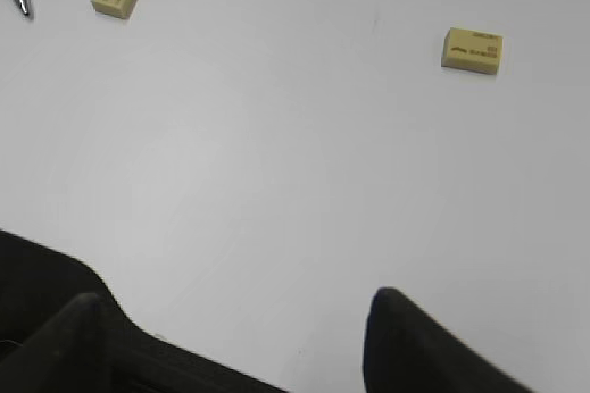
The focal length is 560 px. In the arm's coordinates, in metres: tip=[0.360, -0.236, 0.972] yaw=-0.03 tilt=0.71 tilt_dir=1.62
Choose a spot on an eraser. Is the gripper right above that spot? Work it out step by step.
Eraser: at (470, 50)
Spot straight below the gripper: (255, 361)
Gap right in the picture ≈ 0.133 m
Gap up in the picture ≈ 0.179 m
Picture right, in the arm's axes = (cos(yaw), sin(yaw)) = (cos(-0.03), sin(-0.03)) = (1.000, -0.030)
Picture up, in the arm's axes = (-sin(yaw), cos(yaw)) = (0.030, 1.000)
Move = gap right × picture right + gap up × picture up = 0.133 × (1.000, -0.030) + 0.179 × (0.030, 1.000) = (0.138, 0.175) m
Target = tip + move = (0.360, -0.236) + (0.138, 0.175) = (0.498, -0.061) m
Distance to move = √(0.138² + 0.175²) = 0.223 m
Lined up (within 0.02 m)? 0.223 ≥ 0.02, so no
